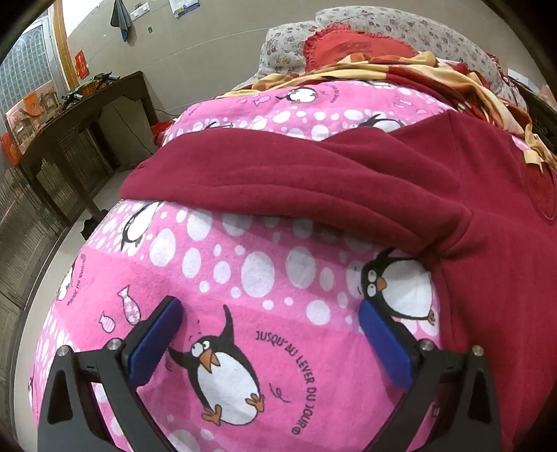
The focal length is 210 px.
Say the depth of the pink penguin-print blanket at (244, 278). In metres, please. 0.110 metres
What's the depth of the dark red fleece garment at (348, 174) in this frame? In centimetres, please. 9.5 centimetres
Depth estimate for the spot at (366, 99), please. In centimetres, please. 18.0 centimetres
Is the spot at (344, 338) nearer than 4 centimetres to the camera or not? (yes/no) No
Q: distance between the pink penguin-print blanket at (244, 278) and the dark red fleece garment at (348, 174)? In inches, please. 2.9 inches
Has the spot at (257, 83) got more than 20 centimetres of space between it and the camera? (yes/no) Yes
